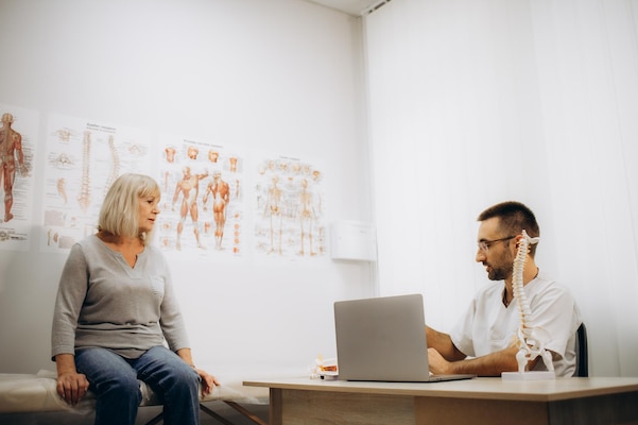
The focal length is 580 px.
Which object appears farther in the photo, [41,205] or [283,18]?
[283,18]

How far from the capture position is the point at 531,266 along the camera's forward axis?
2.28 meters

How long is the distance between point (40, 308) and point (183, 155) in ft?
3.57

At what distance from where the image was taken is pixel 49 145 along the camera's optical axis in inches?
114

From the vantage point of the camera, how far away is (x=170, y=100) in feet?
10.9

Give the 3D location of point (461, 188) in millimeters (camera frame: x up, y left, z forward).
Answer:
(133, -790, 3249)

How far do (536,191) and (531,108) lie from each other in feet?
1.38

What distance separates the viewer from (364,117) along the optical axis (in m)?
4.11

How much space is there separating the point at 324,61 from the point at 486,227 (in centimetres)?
208

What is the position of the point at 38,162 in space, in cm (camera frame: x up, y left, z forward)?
(25, 137, 285)

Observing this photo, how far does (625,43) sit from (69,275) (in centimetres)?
254

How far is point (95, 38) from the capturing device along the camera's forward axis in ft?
10.3

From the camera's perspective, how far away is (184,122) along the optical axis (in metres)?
3.34

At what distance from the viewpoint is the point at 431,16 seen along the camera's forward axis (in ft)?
11.8

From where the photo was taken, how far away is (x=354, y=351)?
1.79 meters

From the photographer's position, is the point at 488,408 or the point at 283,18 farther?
the point at 283,18

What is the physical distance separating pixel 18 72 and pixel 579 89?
2.69 meters

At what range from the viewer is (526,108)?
9.65 ft

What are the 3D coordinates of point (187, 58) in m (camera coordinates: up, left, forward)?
(0.90, 0.77, 3.43)

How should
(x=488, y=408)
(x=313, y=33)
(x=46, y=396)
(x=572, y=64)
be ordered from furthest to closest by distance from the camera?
(x=313, y=33)
(x=572, y=64)
(x=46, y=396)
(x=488, y=408)

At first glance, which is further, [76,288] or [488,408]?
[76,288]

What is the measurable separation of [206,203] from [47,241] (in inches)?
33.8

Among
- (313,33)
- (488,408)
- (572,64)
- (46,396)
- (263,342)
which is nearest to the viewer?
(488,408)
